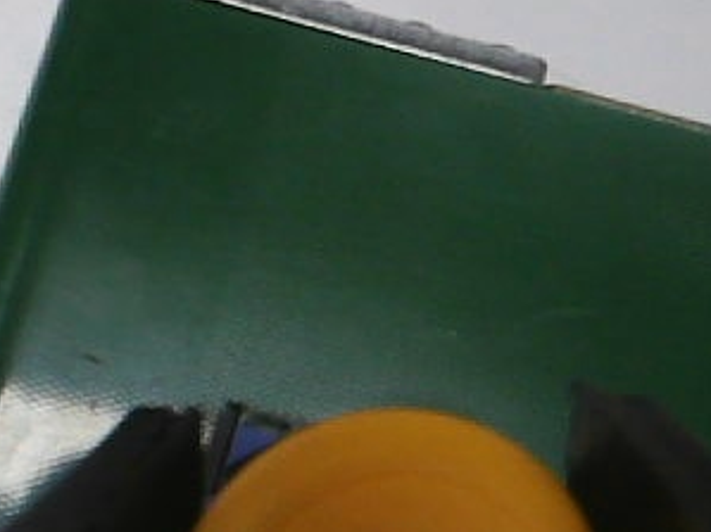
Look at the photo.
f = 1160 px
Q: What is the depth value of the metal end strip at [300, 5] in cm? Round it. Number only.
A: 18
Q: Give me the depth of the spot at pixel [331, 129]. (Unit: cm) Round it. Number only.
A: 18
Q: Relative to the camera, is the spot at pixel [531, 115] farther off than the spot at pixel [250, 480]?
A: Yes.
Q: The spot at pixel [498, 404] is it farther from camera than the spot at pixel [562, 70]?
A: No.
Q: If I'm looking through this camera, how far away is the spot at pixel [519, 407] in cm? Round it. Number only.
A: 18
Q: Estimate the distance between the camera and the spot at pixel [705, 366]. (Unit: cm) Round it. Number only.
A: 18
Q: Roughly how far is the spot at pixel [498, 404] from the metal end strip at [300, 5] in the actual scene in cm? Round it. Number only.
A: 7
